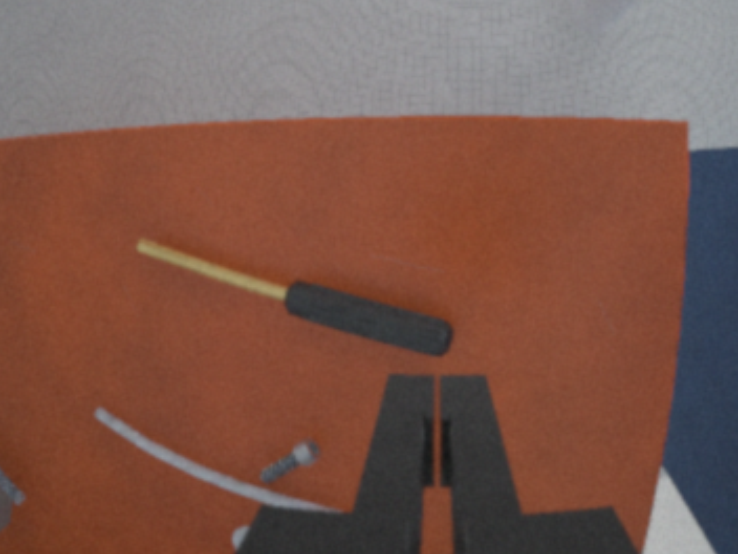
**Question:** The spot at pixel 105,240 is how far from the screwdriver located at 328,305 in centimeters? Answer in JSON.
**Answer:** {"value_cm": 12.9}

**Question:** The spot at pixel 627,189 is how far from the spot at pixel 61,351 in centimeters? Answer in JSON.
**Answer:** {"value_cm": 30.9}

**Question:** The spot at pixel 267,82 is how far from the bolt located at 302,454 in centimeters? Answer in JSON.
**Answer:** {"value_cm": 83.7}

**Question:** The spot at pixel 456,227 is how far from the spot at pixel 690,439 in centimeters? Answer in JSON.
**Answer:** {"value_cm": 70.4}

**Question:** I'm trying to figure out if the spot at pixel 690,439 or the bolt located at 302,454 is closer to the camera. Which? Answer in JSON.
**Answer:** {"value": "bolt located at 302,454"}

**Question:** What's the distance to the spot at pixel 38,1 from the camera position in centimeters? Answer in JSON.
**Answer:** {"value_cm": 100.7}

